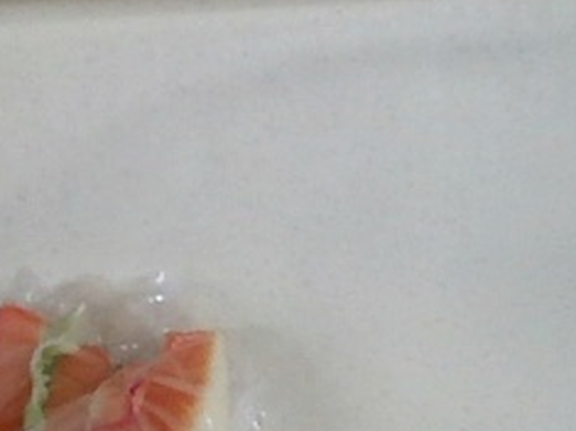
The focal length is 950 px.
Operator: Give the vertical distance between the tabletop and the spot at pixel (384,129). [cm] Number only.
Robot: 0.0
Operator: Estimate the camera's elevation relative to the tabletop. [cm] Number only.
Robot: 22.0
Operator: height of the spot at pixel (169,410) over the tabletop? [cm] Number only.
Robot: 3.5
